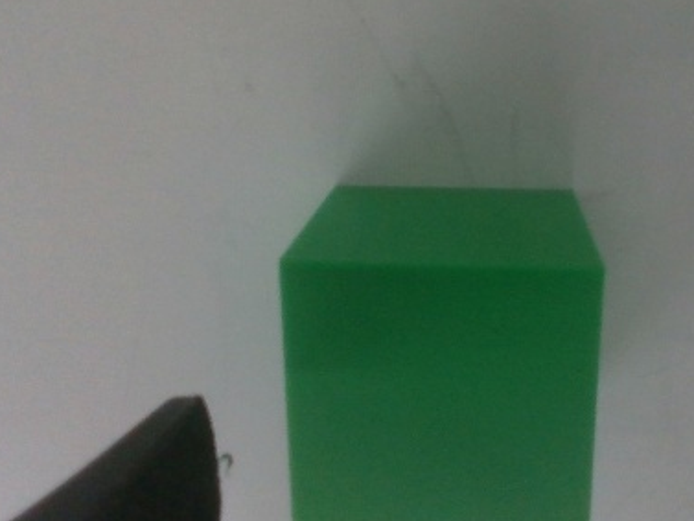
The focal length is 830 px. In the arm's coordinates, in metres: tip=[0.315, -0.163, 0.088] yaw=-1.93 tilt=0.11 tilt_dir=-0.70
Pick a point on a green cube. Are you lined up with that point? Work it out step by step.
Green cube: pixel (442, 363)
Spot straight below the gripper: (474, 427)
Gap right in the picture: about -0.005 m
Gap up in the picture: about 0.011 m
Picture right, in the arm's axes = (cos(yaw), sin(yaw)) = (cos(-1.93), sin(-1.93)) = (-0.352, -0.936)
Picture up, in the arm's axes = (-sin(yaw), cos(yaw)) = (0.936, -0.352)
Move = gap right * picture right + gap up * picture up = -0.005 * (-0.352, -0.936) + 0.011 * (0.936, -0.352) = (0.012, 0.001) m
New position = tip + move = (0.315, -0.163) + (0.012, 0.001) = (0.327, -0.162) m
Length of the move = sqrt(0.012^2 + 0.001^2) = 0.012 m
Lined up (within 0.02 m)? 0.012 < 0.02, so yes
